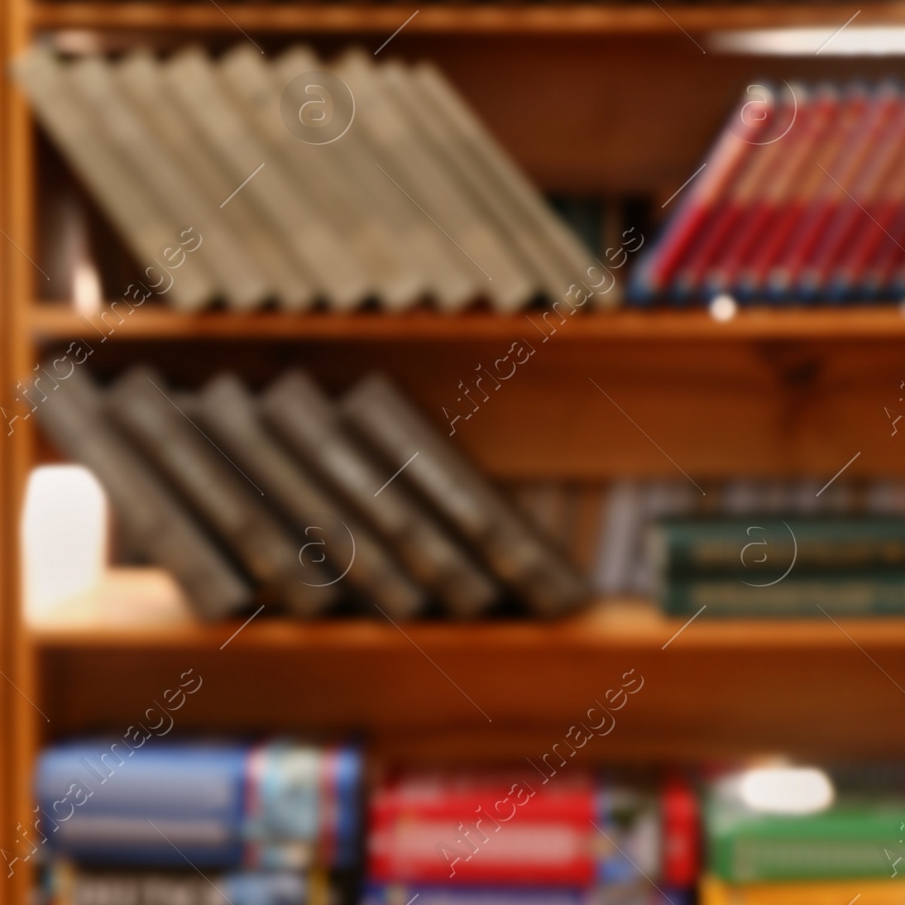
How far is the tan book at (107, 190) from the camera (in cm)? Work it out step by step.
Opposite edges: (21, 52), (198, 308)
Real size ≈ 34.7 cm
Size in pixels = √((198 - 21)² + (308 - 52)²) = 311 px
Focal length ≈ 1460 px
Distance from the camera = focal length × real size / size in pixels = 1460 × 34.7 / 311 = 162.9 cm
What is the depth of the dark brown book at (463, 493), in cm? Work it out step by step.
Opposite edges: (354, 386), (572, 610)
Real size ≈ 35.5 cm
Size in pixels = √((572 - 354)² + (610 - 386)²) = 313 px
Distance from the camera = focal length × real size / size in pixels = 1460 × 35.5 / 313 = 165.6 cm
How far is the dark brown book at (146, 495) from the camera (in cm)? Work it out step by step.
Opposite edges: (40, 368), (227, 615)
Real size ≈ 34.7 cm
Size in pixels = √((227 - 40)² + (615 - 368)²) = 310 px
Distance from the camera = focal length × real size / size in pixels = 1460 × 34.7 / 310 = 163.4 cm
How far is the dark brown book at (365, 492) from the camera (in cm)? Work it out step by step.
Opposite edges: (273, 383), (482, 614)
Real size ≈ 34.9 cm
Size in pixels = √((482 - 273)² + (614 - 383)²) = 312 px
Distance from the camera = focal length × real size / size in pixels = 1460 × 34.9 / 312 = 163.3 cm
